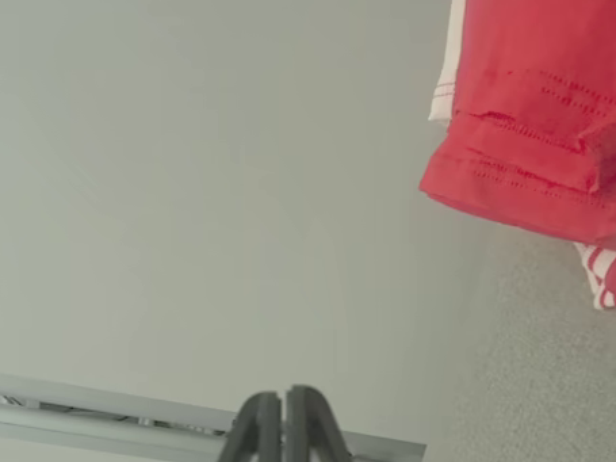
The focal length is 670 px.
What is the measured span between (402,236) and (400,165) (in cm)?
7.5

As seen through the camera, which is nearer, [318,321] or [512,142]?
[512,142]

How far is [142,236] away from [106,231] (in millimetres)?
40

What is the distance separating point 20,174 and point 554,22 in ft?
1.967

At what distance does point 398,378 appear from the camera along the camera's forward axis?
0.769 meters

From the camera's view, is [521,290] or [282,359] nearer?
[521,290]

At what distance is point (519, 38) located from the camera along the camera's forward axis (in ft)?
0.893

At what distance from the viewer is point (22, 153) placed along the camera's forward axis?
71.3cm

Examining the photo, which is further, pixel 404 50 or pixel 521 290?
pixel 404 50

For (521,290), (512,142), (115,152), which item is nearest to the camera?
(512,142)

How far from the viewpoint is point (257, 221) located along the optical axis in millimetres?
738

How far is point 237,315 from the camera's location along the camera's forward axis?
74.9cm

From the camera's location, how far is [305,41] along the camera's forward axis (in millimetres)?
721

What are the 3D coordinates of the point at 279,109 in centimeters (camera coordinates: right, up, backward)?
(-3.1, 12.3, -72.7)

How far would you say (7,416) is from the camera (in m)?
0.742

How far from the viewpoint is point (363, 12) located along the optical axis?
72.2cm

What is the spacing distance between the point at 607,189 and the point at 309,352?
0.556 meters

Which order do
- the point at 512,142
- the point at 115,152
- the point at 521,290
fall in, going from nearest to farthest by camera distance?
the point at 512,142 < the point at 521,290 < the point at 115,152

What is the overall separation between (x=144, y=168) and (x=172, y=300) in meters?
0.144

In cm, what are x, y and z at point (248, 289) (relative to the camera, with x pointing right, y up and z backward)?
(-6.7, -6.5, -74.6)

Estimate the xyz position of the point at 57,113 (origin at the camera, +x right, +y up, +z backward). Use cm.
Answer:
(-25.9, 12.0, -71.1)

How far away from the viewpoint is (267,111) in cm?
72.6

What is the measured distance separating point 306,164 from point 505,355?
421 millimetres
